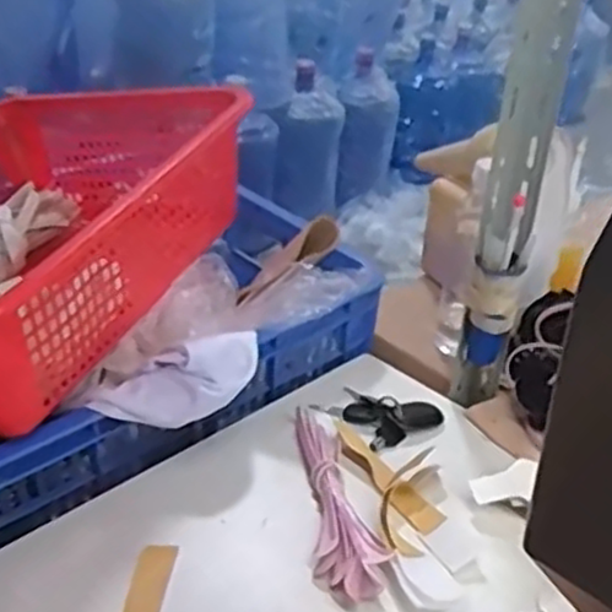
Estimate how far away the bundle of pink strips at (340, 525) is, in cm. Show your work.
Edges: (321, 415), (344, 598)
Real size ≈ 14.6 cm
Size in the image = sqrt((344 - 321)^2 + (598 - 415)^2) = 184 px
Focal length ≈ 840 px
Distance = focal length * real size / size in the image = 840 * 14.6 / 184 = 66.7 cm
